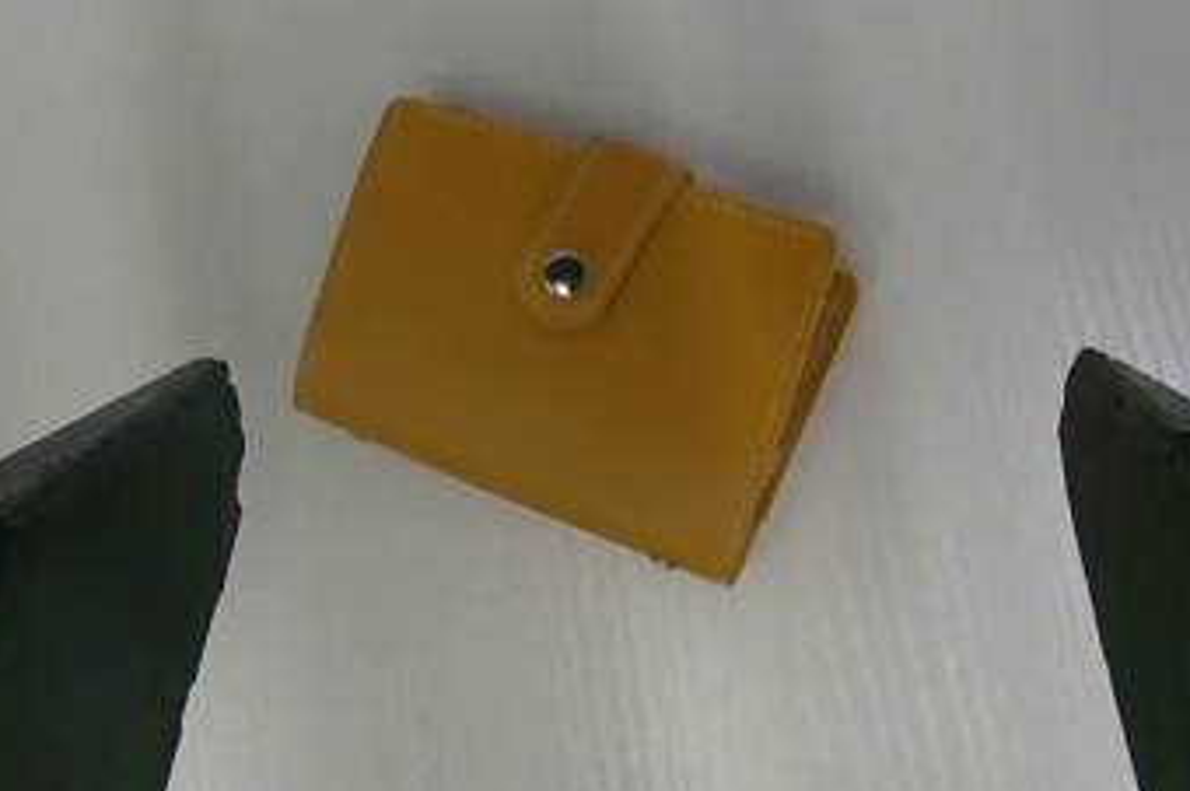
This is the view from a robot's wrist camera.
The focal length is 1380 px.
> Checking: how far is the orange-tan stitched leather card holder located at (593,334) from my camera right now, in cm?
29.0 centimeters
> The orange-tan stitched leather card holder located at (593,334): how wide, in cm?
10.9 centimeters
